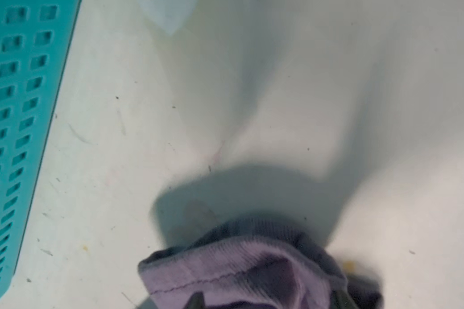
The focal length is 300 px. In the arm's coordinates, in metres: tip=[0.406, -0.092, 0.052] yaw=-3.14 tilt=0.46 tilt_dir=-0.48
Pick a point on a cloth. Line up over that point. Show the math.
Cloth: at (264, 275)
Where the gripper would land: (287, 246)
Gap right in the image ≈ -0.009 m
Gap up in the image ≈ -0.013 m
Image right, in the arm's axes = (cos(yaw), sin(yaw)) = (cos(-3.14), sin(-3.14)) = (-1.000, -0.002)
Image up, in the arm's axes = (-sin(yaw), cos(yaw)) = (0.002, -1.000)
Move = gap right × image right + gap up × image up = -0.009 × (-1.000, -0.002) + (-0.013) × (0.002, -1.000) = (0.009, 0.013) m
Target = tip + move = (0.406, -0.092) + (0.009, 0.013) = (0.415, -0.079) m
Distance to move = √(0.009² + 0.013²) = 0.016 m
Lined up before moving (within 0.02 m)? 0.016 < 0.02, so yes
